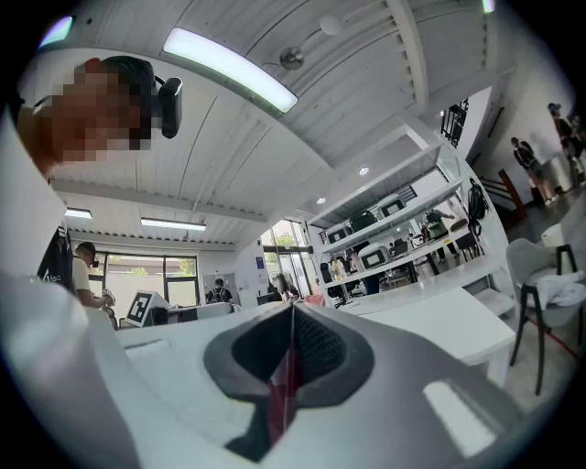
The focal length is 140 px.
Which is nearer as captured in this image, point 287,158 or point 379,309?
point 379,309

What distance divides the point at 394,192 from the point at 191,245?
4924 millimetres

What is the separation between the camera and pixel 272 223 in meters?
3.384

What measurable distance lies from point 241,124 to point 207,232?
2978 millimetres

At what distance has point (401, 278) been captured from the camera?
3.304 m

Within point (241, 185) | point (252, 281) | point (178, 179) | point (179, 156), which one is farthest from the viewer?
point (252, 281)

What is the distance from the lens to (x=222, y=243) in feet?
14.228

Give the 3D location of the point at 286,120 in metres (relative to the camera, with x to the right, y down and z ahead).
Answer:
(-0.096, -1.450, 1.466)

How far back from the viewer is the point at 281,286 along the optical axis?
510.4 centimetres

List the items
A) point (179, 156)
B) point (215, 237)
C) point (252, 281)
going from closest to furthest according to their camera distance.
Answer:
point (179, 156)
point (215, 237)
point (252, 281)

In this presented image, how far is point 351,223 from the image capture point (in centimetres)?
167.1

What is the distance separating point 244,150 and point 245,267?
152.92 inches

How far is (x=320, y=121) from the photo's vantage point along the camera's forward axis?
156.2 centimetres

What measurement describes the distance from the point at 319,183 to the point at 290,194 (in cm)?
70.6

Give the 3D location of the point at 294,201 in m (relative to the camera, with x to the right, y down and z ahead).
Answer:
(0.015, -0.698, 2.936)

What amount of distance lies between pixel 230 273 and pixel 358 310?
152.27 inches

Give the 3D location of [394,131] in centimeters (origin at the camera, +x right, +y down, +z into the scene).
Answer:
(155.7, -159.5, 156.0)

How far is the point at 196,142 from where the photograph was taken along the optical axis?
1.343 m

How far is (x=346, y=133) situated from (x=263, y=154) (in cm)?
134.1

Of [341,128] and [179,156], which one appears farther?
[341,128]

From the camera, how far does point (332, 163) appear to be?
2.269 metres

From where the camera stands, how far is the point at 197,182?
191.3cm

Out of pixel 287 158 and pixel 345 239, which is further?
pixel 287 158
